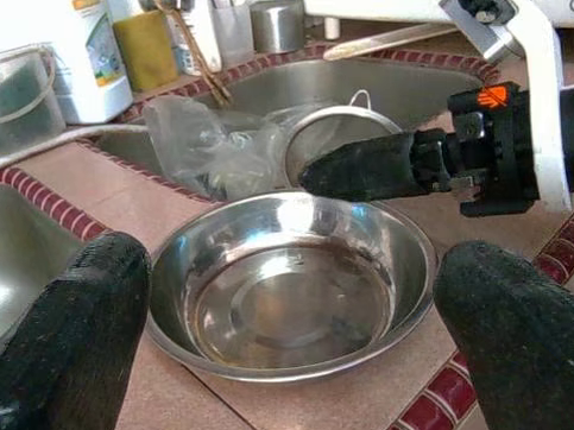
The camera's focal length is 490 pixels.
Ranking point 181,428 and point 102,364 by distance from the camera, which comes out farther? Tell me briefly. Point 181,428 is deeper.
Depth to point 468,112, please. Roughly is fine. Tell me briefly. It's roughly 9 inches from the lens.
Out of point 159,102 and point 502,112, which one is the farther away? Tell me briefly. I'd go with point 159,102.
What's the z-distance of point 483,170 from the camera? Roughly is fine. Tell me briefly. Point 483,170 sits about 9 inches away.
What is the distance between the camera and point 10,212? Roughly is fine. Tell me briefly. 18 inches from the camera.
